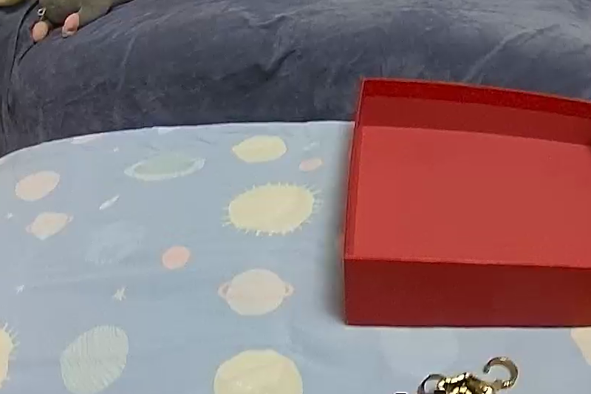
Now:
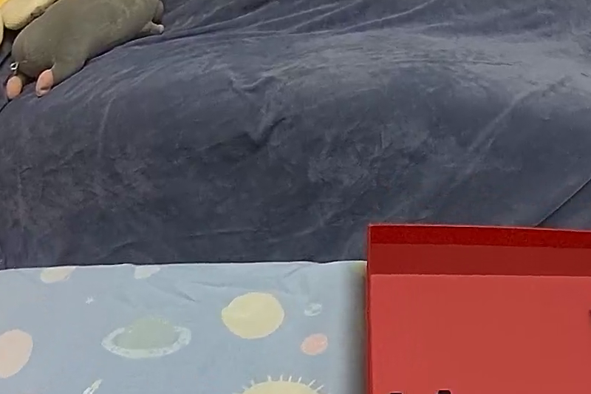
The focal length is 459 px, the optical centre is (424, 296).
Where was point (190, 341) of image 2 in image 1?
[202, 166]
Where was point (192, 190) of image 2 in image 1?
[205, 117]
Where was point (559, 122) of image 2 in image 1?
[547, 61]
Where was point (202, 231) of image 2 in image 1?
hidden
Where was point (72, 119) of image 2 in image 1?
[96, 54]
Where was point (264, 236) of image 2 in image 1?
hidden
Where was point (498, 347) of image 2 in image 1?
[470, 174]
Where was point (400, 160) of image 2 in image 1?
hidden
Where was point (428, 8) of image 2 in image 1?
out of view
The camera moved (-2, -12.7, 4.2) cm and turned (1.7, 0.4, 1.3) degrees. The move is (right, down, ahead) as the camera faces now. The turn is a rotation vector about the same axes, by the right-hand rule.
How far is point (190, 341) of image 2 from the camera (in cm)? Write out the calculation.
Match in image 1: (202, 166)
Lens distortion: too large to triangulate
Depth by eye ≈ 29.8 cm
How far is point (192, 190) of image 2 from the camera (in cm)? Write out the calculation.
Match in image 1: (205, 117)
Lens distortion: too large to triangulate
Depth by eye ≈ 75.0 cm
